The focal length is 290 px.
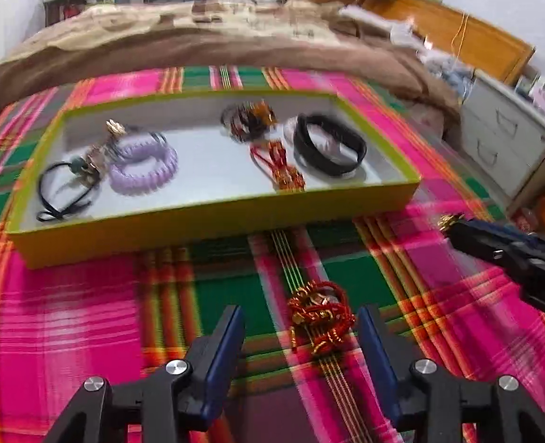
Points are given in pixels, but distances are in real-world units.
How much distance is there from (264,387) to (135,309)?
0.249 feet

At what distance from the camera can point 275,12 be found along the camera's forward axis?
3.665 feet

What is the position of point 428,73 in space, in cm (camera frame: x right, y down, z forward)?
(58.4, -58.7, 90.1)

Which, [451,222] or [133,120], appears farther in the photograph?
[133,120]

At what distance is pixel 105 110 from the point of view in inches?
8.66

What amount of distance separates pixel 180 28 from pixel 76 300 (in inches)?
34.08

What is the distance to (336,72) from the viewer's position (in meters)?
0.713

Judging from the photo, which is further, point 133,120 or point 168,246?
point 133,120

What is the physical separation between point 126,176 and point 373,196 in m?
0.174

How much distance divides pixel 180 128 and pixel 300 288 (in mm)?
183

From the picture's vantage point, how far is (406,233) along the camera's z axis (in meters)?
0.202

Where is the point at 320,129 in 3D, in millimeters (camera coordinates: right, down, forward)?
(47, -92, 279)

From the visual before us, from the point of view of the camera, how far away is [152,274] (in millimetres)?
150

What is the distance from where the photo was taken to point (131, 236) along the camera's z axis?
145 millimetres

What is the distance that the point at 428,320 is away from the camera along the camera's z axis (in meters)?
0.153

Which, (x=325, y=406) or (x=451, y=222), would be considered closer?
(x=325, y=406)

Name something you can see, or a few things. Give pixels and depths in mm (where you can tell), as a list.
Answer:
- yellow-green tray (212, 226): 162 mm
- red-and-gold knotted bracelet (319, 314)
- black wristband (328, 144): 253 mm
- purple coil band (144, 170)

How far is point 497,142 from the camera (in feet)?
2.502
